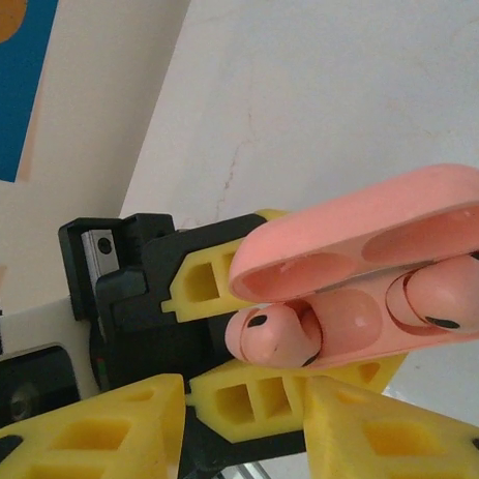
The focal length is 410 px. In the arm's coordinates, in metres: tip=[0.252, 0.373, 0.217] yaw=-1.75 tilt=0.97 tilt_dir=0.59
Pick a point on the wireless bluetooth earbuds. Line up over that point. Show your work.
Wireless bluetooth earbuds: at (443, 295)
Spot straight below the gripper: (296, 384)
Gap right in the image ≈ 0.041 m
Gap up in the image ≈ 0.022 m
Image right, in the arm's axes = (cos(yaw), sin(yaw)) = (cos(-1.75), sin(-1.75)) = (-0.178, -0.984)
Image up, in the arm's axes = (-sin(yaw), cos(yaw)) = (0.984, -0.178)
Move = gap right × image right + gap up × image up = 0.041 × (-0.178, -0.984) + 0.022 × (0.984, -0.178) = (0.014, -0.044) m
New position = tip + move = (0.252, 0.373) + (0.014, -0.044) = (0.266, 0.329) m
Length of the move = √(0.014² + (-0.044)²) = 0.046 m
Already lined up (within 0.02 m)? 0.046 ≥ 0.02, so no
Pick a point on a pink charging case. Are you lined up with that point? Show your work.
Pink charging case: at (381, 222)
Spot straight below the gripper: (296, 384)
Gap right in the image ≈ 0.036 m
Gap up in the image ≈ 0.034 m
Image right, in the arm's axes = (cos(yaw), sin(yaw)) = (cos(-1.75), sin(-1.75)) = (-0.178, -0.984)
Image up, in the arm's axes = (-sin(yaw), cos(yaw)) = (0.984, -0.178)
Move = gap right × image right + gap up × image up = 0.036 × (-0.178, -0.984) + 0.034 × (0.984, -0.178) = (0.027, -0.041) m
New position = tip + move = (0.252, 0.373) + (0.027, -0.041) = (0.279, 0.332) m
Length of the move = √(0.027² + (-0.041)²) = 0.049 m
Lined up (within 0.02 m)? 0.049 ≥ 0.02, so no
